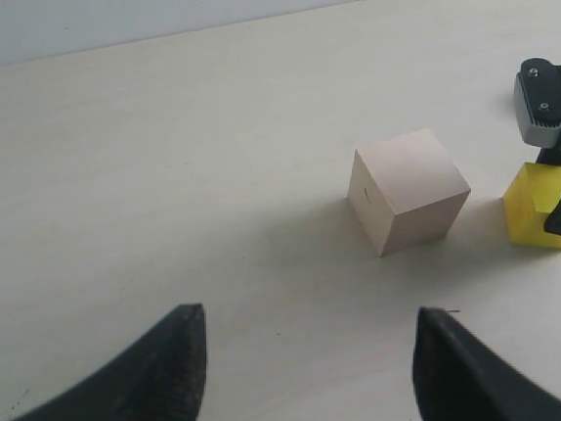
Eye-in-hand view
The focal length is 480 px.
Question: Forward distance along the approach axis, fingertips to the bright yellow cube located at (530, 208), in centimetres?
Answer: 32.8 cm.

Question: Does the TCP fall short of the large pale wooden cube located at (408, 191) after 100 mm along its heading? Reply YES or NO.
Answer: YES.

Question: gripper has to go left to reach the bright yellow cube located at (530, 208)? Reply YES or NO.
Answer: NO.

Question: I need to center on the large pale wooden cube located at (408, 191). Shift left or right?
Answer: Right.

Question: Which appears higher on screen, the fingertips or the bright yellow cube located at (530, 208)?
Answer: The bright yellow cube located at (530, 208).

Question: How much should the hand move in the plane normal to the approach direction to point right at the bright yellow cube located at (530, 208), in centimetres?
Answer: Right by 20.5 cm, down by 8.3 cm.

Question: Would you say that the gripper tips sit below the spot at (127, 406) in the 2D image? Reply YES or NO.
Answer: NO.

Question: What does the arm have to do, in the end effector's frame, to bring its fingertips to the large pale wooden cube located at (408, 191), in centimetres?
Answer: Right by 8.5 cm, down by 5.9 cm, forward by 30.5 cm.

